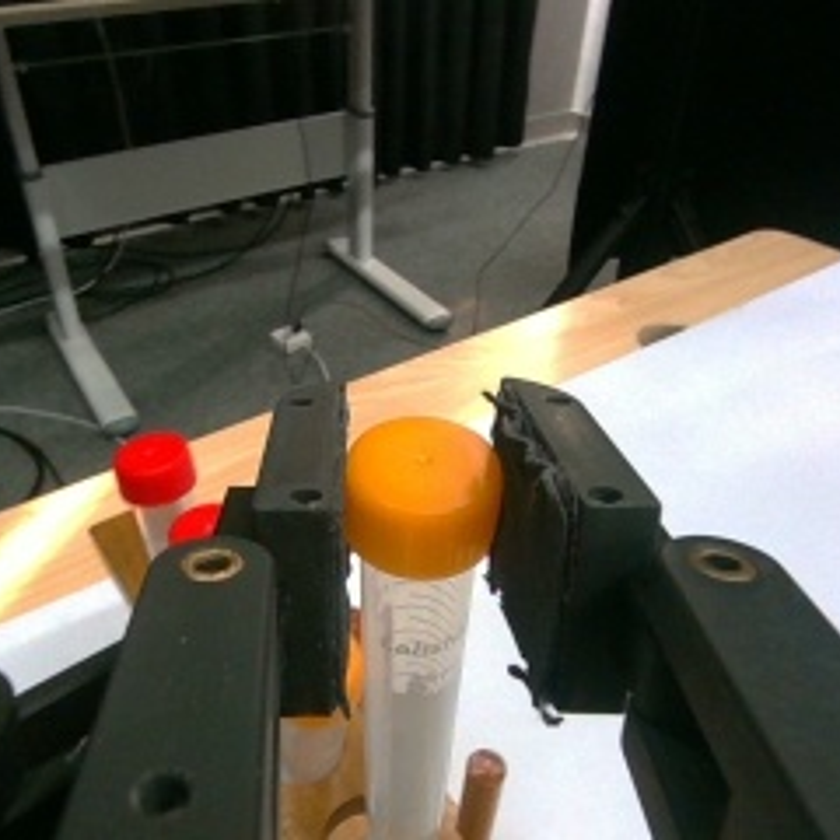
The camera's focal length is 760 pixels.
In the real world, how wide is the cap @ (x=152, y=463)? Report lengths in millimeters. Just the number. 20
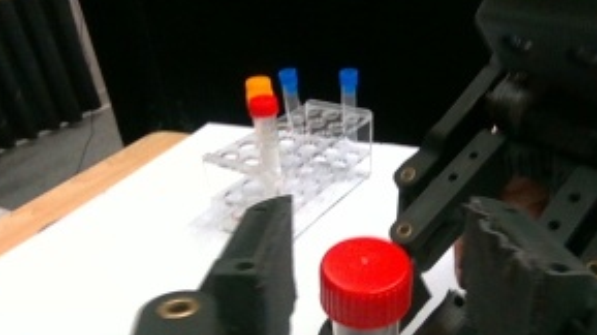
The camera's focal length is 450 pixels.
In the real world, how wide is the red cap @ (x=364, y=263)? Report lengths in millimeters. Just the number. 20
